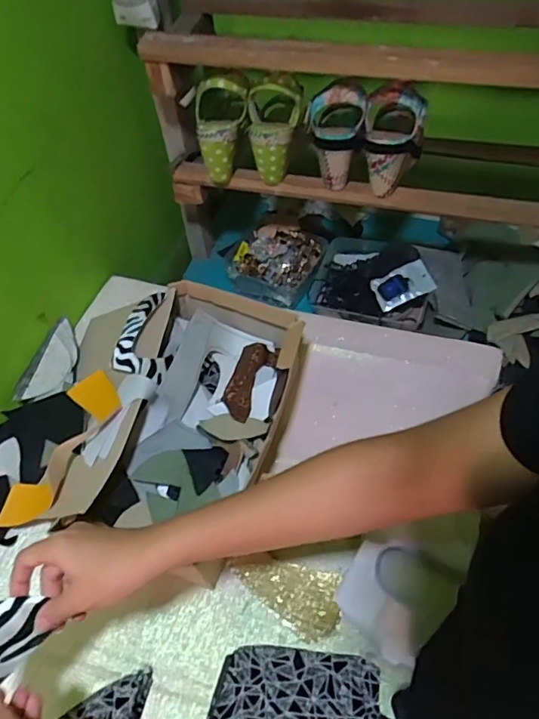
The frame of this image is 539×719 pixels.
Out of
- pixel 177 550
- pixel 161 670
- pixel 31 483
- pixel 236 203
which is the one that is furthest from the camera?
pixel 236 203

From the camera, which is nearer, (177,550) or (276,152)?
(177,550)

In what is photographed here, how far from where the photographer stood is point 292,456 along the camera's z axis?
0.667 metres

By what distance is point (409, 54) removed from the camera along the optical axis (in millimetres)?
617

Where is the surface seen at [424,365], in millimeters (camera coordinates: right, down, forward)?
(216, 9, 711)

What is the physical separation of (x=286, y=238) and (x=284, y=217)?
0.197m

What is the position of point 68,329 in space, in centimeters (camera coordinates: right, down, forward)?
(-29.6, -4.4, 75.0)

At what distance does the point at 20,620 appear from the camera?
1.321 ft

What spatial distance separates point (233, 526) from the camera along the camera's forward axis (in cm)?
39.7

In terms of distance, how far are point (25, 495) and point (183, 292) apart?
318 millimetres

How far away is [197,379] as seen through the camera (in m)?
0.658

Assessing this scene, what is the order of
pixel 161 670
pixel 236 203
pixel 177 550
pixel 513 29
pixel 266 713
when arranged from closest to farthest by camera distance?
1. pixel 177 550
2. pixel 266 713
3. pixel 161 670
4. pixel 513 29
5. pixel 236 203

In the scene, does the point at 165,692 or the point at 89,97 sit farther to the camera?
the point at 89,97

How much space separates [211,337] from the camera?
68.3 cm

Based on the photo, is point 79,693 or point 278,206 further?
point 278,206

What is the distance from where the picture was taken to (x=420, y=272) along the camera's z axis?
0.908m

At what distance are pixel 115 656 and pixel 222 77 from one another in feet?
2.418

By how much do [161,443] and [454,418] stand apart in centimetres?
37.6

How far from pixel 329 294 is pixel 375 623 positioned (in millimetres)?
549

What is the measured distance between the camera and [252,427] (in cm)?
62.9

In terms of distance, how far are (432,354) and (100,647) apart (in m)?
0.539

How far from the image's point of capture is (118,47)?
2.541 feet

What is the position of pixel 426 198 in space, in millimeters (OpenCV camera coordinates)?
(236, -243, 770)
